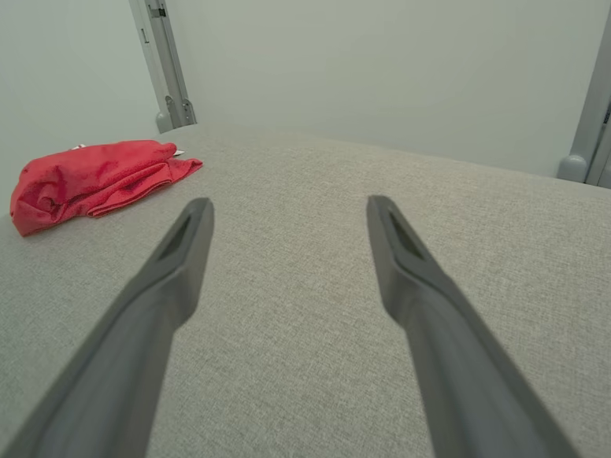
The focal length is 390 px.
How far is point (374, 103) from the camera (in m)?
0.838
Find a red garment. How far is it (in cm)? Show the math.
Position in the image: (91, 179)
Edges: (11, 202), (175, 159)
Apparent span = sqrt((175 - 11)^2 + (202 - 159)^2) = 170 px
Physical span ≈ 18.0 cm
Distance from the camera = focal length * physical span / apparent span = 390 * 18.0 / 170 = 41.3 cm
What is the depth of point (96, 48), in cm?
88.5
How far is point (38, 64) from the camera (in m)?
0.789
